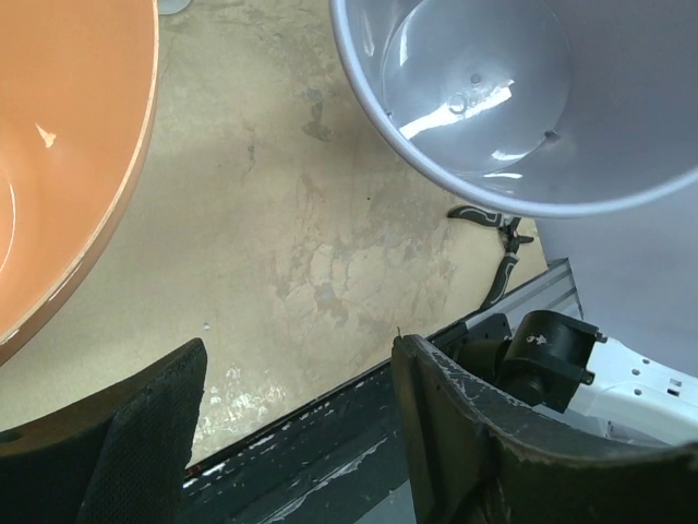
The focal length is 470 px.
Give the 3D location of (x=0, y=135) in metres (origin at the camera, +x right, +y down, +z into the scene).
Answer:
(-0.236, -0.085, 0.306)

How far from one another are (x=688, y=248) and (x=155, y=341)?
2.089 feet

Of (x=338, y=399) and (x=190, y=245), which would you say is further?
(x=338, y=399)

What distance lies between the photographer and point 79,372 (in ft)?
1.03

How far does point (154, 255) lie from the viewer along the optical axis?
1.175 ft

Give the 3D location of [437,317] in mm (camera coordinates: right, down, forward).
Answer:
(102, 64, 546)

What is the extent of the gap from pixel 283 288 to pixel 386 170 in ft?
0.64

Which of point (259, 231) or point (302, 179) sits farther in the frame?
point (302, 179)

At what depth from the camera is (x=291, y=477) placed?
396 mm

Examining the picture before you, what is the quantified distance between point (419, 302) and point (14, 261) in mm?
382

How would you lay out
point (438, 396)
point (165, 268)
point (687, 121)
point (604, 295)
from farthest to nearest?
point (604, 295)
point (165, 268)
point (687, 121)
point (438, 396)

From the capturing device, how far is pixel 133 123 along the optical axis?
0.13 m

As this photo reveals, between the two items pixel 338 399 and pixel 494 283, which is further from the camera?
pixel 494 283

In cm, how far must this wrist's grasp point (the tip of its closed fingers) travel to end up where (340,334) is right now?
31.4

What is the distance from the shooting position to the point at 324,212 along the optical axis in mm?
467

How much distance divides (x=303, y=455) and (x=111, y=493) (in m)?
0.35

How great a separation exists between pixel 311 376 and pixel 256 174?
0.628 ft

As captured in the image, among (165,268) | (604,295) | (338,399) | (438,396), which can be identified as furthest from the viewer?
(604,295)

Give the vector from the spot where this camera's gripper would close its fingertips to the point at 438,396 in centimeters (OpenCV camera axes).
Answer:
(3.3, 0.3, -4.5)

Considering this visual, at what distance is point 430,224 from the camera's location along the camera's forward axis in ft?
1.84

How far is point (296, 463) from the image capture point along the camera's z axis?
0.40m

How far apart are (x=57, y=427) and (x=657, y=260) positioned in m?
0.72

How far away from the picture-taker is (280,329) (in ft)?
1.37

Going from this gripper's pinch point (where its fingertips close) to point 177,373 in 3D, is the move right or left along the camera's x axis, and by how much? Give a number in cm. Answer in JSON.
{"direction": "left", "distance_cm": 2.9}

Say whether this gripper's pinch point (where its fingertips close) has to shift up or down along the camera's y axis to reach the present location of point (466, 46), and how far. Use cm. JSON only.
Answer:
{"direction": "up", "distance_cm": 16.4}

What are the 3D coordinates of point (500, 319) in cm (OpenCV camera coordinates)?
(19.1, 7.3, 60.1)

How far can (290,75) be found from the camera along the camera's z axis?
18.38 inches
